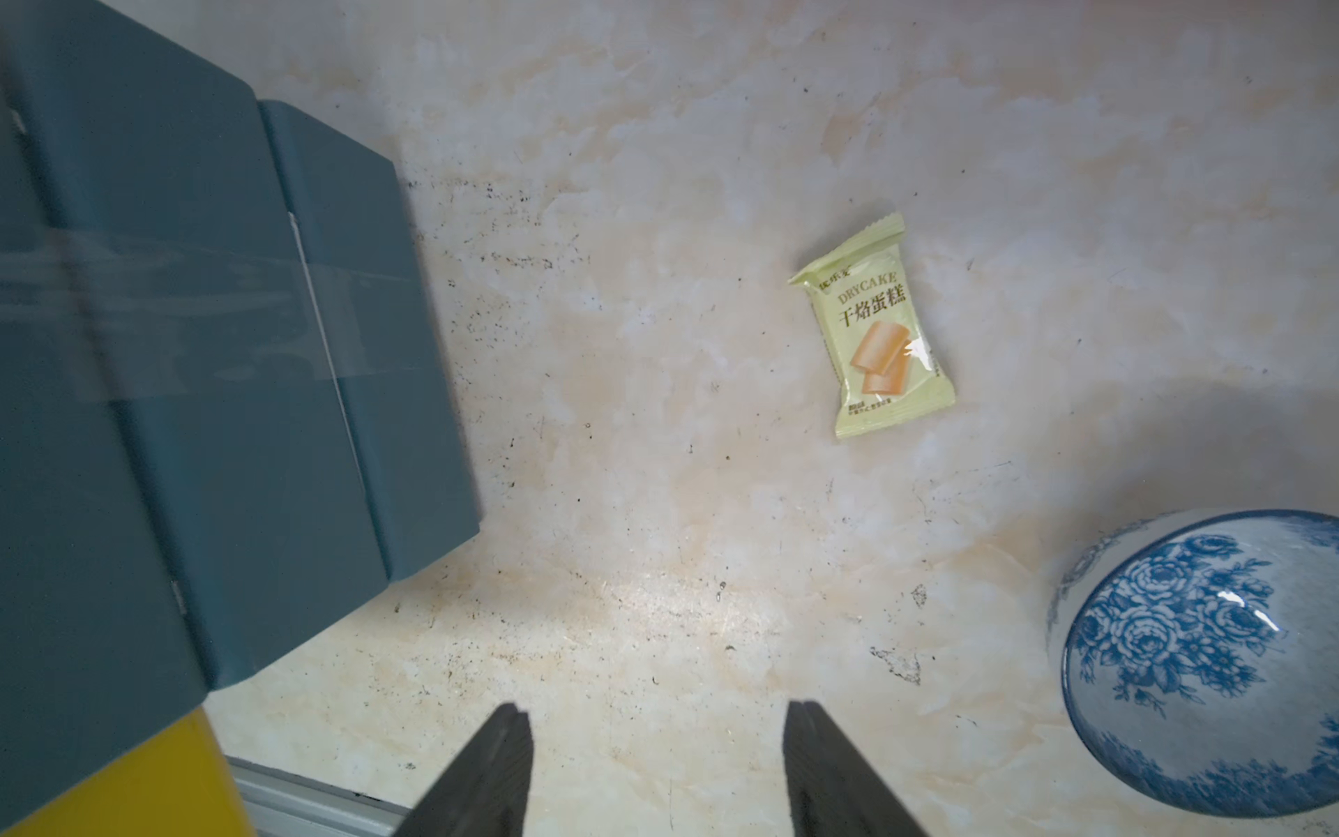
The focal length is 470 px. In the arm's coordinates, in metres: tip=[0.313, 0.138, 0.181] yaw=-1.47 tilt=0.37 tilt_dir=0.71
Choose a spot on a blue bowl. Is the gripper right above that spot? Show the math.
Blue bowl: at (1201, 640)
Where the gripper would land: (737, 486)
Error right in the picture: about 0.208 m
Error up in the picture: about -0.049 m
Picture right, in the arm's axes = (cos(yaw), sin(yaw)) = (cos(-1.47), sin(-1.47)) = (0.101, -0.995)
Picture up, in the arm's axes = (-sin(yaw), cos(yaw)) = (0.995, 0.101)
Move = error right * picture right + error up * picture up = 0.208 * (0.101, -0.995) + (-0.049) * (0.995, 0.101) = (-0.028, -0.212) m
Target = tip + move = (0.313, 0.138) + (-0.028, -0.212) = (0.285, -0.074) m
Length of the move = sqrt((-0.028)^2 + (-0.212)^2) = 0.214 m
Lined up (within 0.02 m)? 0.214 >= 0.02, so no
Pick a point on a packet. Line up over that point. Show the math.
Packet: at (895, 385)
Where the gripper would land: (737, 486)
Error right in the picture: about 0.072 m
Error up in the picture: about 0.053 m
Picture right, in the arm's axes = (cos(yaw), sin(yaw)) = (cos(-1.47), sin(-1.47)) = (0.101, -0.995)
Picture up, in the arm's axes = (-sin(yaw), cos(yaw)) = (0.995, 0.101)
Move = error right * picture right + error up * picture up = 0.072 * (0.101, -0.995) + 0.053 * (0.995, 0.101) = (0.060, -0.066) m
Target = tip + move = (0.313, 0.138) + (0.060, -0.066) = (0.373, 0.072) m
Length of the move = sqrt(0.060^2 + (-0.066)^2) = 0.089 m
Lined up before the move (within 0.02 m)? 0.089 >= 0.02, so no
